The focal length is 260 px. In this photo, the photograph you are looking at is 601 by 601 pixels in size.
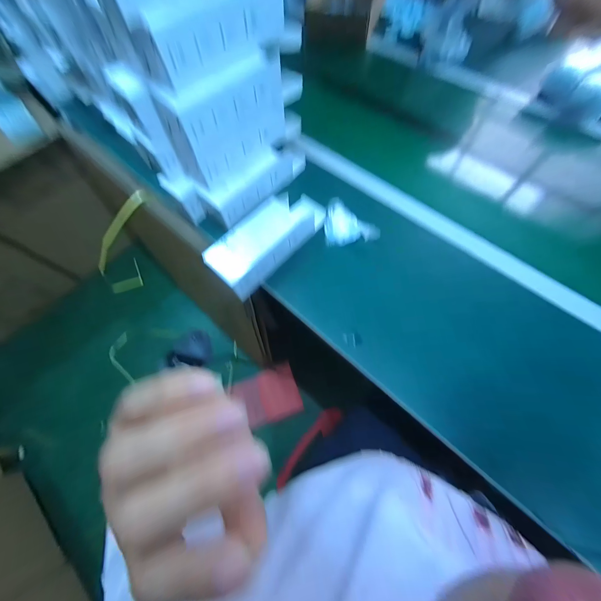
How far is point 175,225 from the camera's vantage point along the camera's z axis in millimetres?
541

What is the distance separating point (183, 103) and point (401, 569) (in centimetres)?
54.2

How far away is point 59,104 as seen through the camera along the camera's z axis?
0.649m

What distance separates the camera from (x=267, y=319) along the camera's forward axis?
1.097 metres

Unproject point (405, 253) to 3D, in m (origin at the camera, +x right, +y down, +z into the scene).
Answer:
(0.228, -0.102, 0.557)

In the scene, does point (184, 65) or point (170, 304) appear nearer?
point (184, 65)

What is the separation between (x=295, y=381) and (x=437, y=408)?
63.9cm

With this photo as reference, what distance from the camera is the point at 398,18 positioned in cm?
76.1

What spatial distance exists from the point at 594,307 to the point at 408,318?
11.41 inches

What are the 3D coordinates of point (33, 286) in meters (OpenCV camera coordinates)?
(-1.218, -0.064, 1.174)

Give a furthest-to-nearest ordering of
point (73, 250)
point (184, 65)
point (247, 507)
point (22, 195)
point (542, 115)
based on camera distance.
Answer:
point (73, 250)
point (22, 195)
point (542, 115)
point (184, 65)
point (247, 507)

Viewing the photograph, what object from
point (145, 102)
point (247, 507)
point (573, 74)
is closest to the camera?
point (247, 507)

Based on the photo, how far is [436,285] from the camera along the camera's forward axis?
0.529 m

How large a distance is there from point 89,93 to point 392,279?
2.701 ft

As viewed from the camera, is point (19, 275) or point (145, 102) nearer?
point (145, 102)

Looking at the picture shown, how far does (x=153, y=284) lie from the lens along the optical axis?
1.260m

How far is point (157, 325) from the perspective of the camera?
1286 millimetres

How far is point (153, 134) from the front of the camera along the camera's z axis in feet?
1.347

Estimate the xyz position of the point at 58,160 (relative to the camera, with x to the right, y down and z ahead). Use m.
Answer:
(-0.977, -0.565, 1.036)

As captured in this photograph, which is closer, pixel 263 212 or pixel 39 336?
pixel 263 212

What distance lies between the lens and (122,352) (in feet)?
3.988

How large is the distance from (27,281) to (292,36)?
145.4 cm

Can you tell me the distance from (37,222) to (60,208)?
105 millimetres
